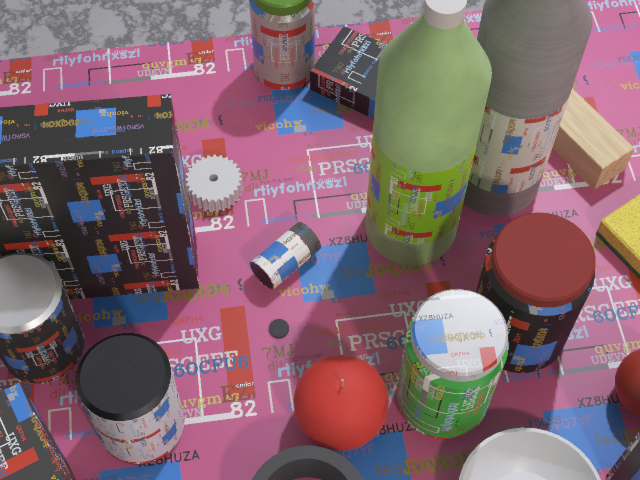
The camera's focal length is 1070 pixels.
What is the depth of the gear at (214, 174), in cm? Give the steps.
Actual size ≈ 5.5 cm
Edges: (214, 155), (214, 209)
Size in pixels = 209 - 155 = 54 px
Distance = focal length * actual size / size in pixels = 1070 * 5.5 / 54 = 109.0 cm
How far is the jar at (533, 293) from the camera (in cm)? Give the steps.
Actual size ≈ 8.5 cm
Edges: (482, 269), (578, 315)
Size in pixels = sqrt((578 - 482)^2 + (315 - 269)^2) = 106 px
Distance = focal length * actual size / size in pixels = 1070 * 8.5 / 106 = 85.8 cm
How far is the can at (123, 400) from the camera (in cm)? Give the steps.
Actual size ≈ 7.1 cm
Edges: (86, 411), (175, 386)
Size in pixels = sqrt((175 - 86)^2 + (411 - 386)^2) = 92 px
Distance = focal length * actual size / size in pixels = 1070 * 7.1 / 92 = 82.6 cm
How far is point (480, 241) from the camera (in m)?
1.021
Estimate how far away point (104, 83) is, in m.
1.115
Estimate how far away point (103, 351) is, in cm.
84.0
